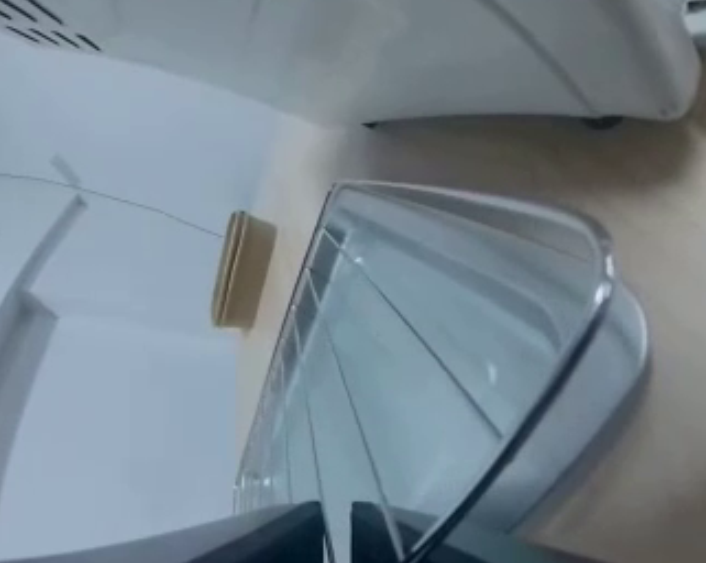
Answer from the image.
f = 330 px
Question: From where this photo was taken, how far away is the spot at pixel <476, 317> (m)?
Answer: approximately 0.133 metres

Question: Please tell me the depth of the spot at pixel <126, 357> as seen from the camera. [m]
Answer: approximately 1.048 metres

Question: Work out how far the tray seen at <605, 383> is from the spot at pixel <71, 460>. [m]
Answer: approximately 1.200 metres

Question: Is the separation between the tray seen at <605, 383> and the camera under 0.04 metres?
Answer: no

Question: what is distance of the spot at pixel <115, 188> to the camera
[m]
Answer: approximately 1.402 metres

